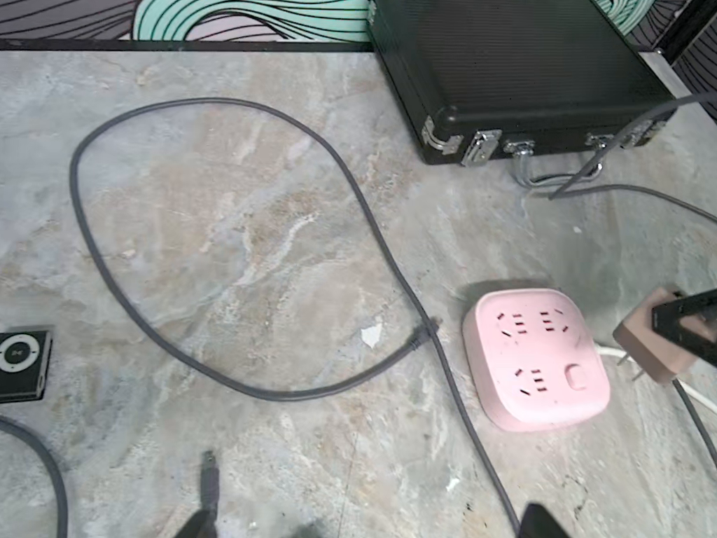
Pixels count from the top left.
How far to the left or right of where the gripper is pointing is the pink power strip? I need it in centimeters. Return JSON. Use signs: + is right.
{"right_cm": 12.6}
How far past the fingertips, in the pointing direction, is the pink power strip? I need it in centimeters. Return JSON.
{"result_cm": 19.9}
